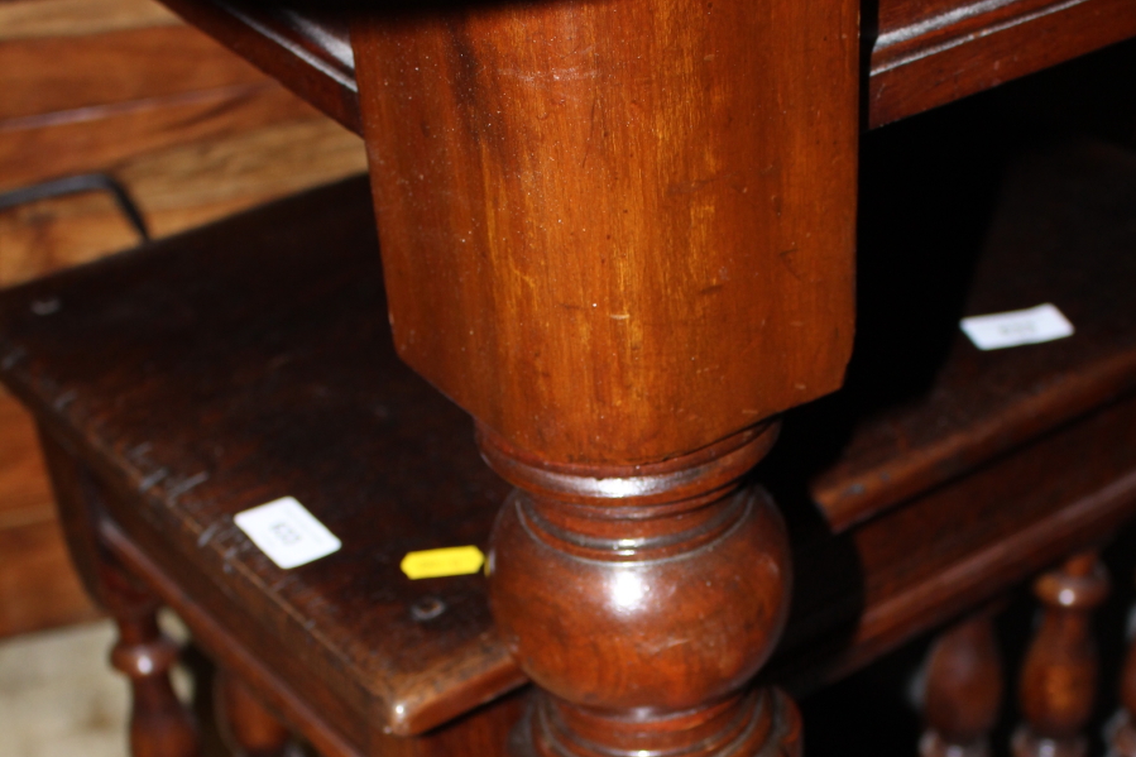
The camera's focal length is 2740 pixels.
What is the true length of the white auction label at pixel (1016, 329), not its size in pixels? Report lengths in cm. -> My estimate is 5 cm.
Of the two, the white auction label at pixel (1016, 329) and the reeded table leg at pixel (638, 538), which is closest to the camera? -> Pretty sure it's the reeded table leg.
